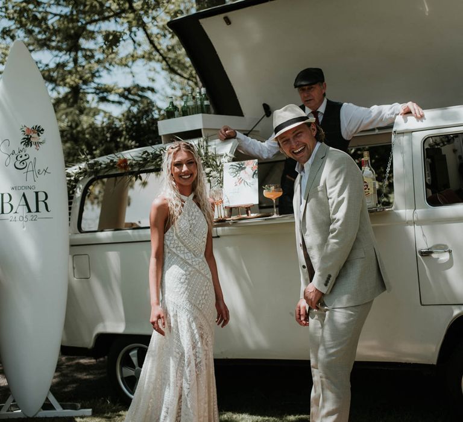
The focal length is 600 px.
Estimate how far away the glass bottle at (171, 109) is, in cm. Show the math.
Edge pixels: (170, 97), (174, 118)
Actual span ≈ 17.9 cm
Span in the image = sqrt((174 - 170)^2 + (118 - 97)^2) = 21 px
Depth = focal length * actual span / span in the image = 600 * 17.9 / 21 = 511.4 cm
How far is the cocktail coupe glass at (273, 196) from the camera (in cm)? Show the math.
Edge pixels: (273, 184), (273, 215)
Actual span ≈ 20.9 cm
Span in the image = 215 - 184 = 31 px
Depth = focal length * actual span / span in the image = 600 * 20.9 / 31 = 404.5 cm
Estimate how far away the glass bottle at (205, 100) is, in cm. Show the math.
Edge pixels: (204, 88), (207, 114)
Actual span ≈ 22.1 cm
Span in the image = sqrt((207 - 204)^2 + (114 - 88)^2) = 26 px
Depth = focal length * actual span / span in the image = 600 * 22.1 / 26 = 510.0 cm
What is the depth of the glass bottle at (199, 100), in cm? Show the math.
Edge pixels: (197, 88), (202, 113)
Actual span ≈ 21.5 cm
Span in the image = sqrt((202 - 197)^2 + (113 - 88)^2) = 25 px
Depth = focal length * actual span / span in the image = 600 * 21.5 / 25 = 516.0 cm
